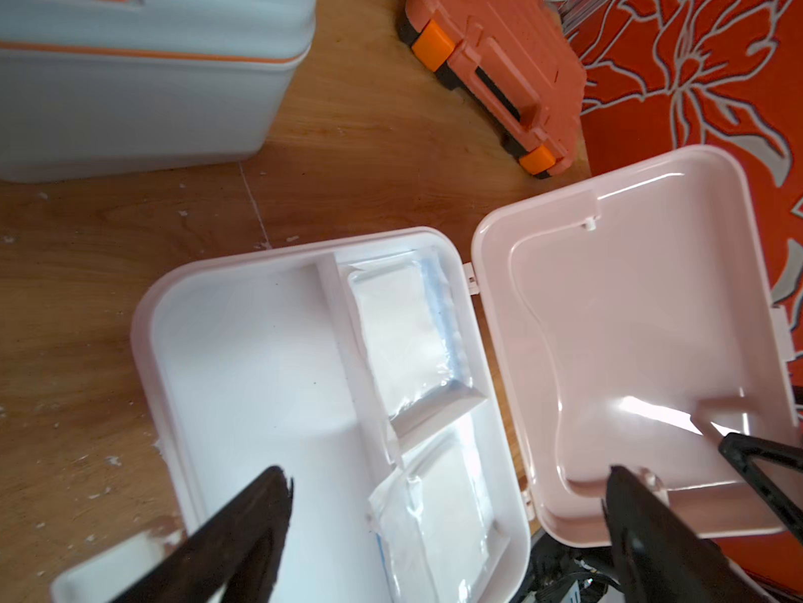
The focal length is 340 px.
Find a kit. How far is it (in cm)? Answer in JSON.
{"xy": [254, 365], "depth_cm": 15.5}
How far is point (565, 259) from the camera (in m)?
0.239
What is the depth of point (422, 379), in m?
0.211
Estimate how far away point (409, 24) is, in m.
0.352
